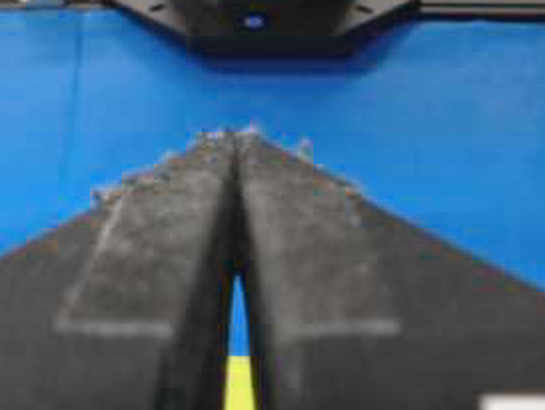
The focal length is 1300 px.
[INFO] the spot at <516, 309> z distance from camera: 10 cm
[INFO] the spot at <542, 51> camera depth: 79 cm
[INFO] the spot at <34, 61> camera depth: 77 cm
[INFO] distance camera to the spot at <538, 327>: 9 cm
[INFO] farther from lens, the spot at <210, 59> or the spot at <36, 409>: the spot at <210, 59>
